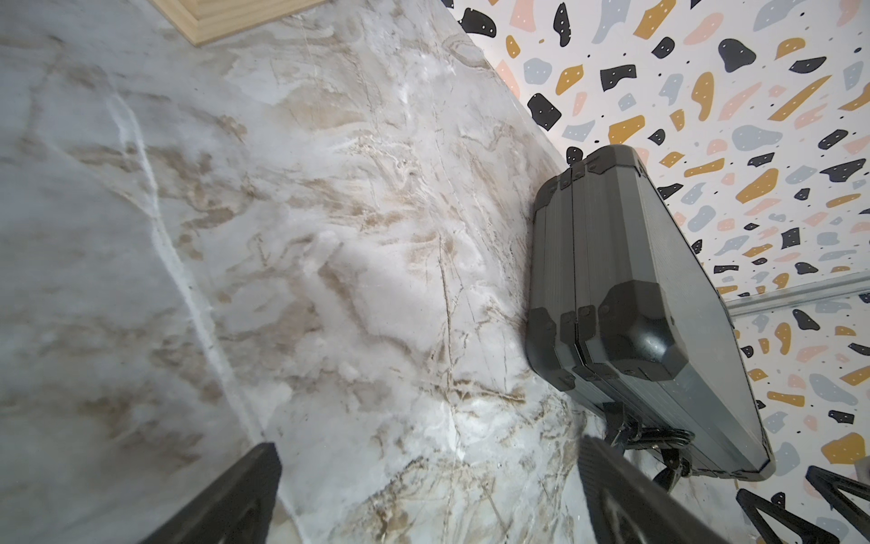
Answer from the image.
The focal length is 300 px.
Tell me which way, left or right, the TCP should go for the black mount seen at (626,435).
right
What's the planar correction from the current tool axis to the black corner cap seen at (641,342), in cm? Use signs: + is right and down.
13.1, 2.8
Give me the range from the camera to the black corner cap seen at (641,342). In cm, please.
18.9
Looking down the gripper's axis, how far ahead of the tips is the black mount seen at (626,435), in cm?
10.9
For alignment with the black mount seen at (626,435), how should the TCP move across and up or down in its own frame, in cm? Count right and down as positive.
16.3, 13.1
